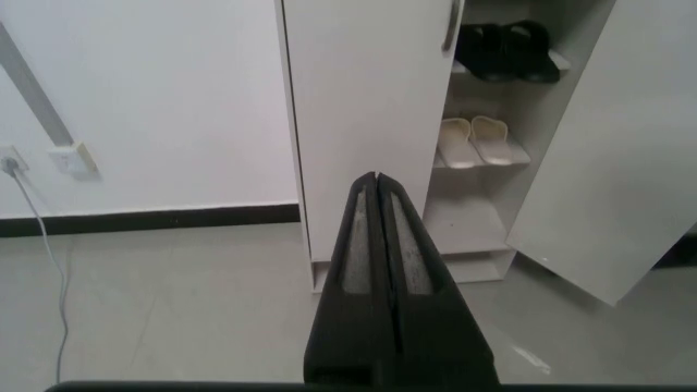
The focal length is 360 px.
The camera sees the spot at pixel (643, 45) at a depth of 19.6 inches.
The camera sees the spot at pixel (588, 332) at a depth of 32.8 inches.
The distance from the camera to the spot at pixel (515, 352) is 31.4 inches.
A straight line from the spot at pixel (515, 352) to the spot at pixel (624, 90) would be 22.5 inches long.
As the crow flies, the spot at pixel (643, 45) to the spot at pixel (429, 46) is 11.8 inches.
